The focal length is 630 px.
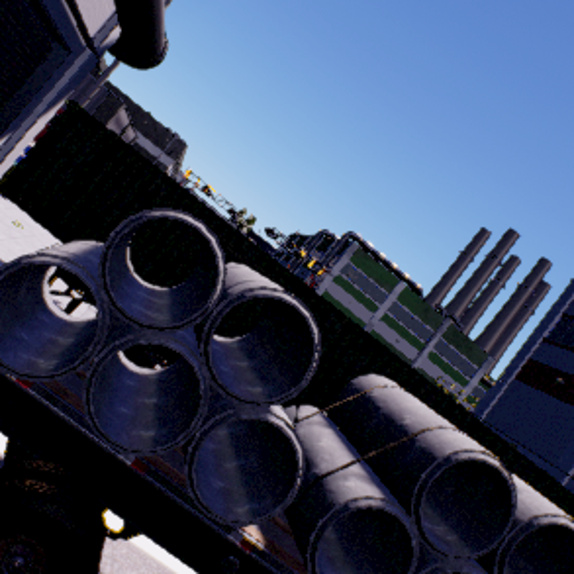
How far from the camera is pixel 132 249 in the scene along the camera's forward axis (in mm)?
11231

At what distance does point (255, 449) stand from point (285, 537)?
76 cm

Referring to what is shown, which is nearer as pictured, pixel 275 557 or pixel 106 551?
pixel 275 557

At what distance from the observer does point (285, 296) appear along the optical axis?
4462 mm

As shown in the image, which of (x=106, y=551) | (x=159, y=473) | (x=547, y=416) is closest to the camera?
(x=159, y=473)

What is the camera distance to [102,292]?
4249 mm

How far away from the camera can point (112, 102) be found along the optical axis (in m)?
35.9

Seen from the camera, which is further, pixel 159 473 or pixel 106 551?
pixel 106 551

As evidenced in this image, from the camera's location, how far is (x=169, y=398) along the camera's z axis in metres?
5.45

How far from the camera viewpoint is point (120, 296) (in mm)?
4499

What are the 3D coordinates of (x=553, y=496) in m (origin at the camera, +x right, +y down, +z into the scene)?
(4.47, 3.50, 10.92)

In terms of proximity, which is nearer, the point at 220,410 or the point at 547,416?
the point at 220,410

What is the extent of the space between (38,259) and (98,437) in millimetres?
1329

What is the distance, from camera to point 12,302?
4873mm

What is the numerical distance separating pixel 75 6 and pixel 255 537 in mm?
11117

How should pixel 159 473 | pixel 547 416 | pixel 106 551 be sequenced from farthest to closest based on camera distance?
pixel 547 416 > pixel 106 551 > pixel 159 473

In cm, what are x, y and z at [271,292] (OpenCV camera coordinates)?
(-12, 3, 445)

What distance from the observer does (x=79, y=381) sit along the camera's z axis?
5006mm

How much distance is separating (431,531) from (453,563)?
0.31 metres

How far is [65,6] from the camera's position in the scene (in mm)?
12376

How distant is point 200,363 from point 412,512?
1982 millimetres

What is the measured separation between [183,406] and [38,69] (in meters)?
12.4

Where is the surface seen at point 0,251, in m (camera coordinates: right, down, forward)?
(-6.10, -0.78, 13.17)
